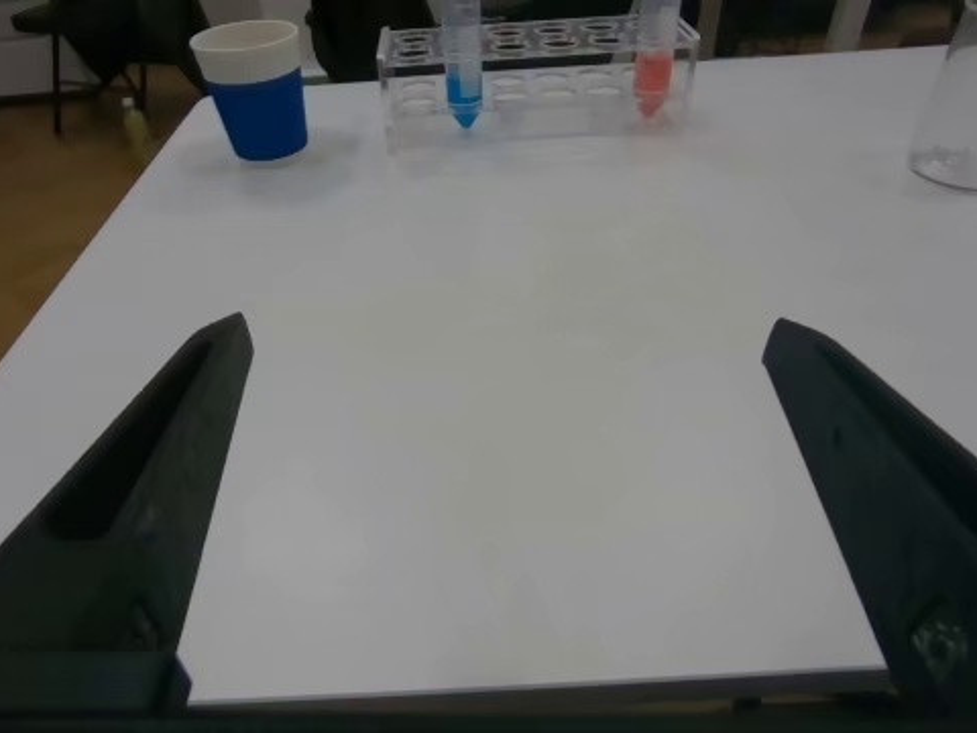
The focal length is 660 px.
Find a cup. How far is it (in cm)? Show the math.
Position in the image: (249, 51)
Opposite edges: (210, 94), (302, 87)
Apparent span = sqrt((302 - 210)^2 + (94 - 87)^2) = 92 px
Physical span ≈ 6.5 cm
Depth = focal length * physical span / apparent span = 660 * 6.5 / 92 = 46.6 cm
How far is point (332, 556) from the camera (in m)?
0.255
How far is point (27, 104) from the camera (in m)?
2.770
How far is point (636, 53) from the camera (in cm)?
50.6
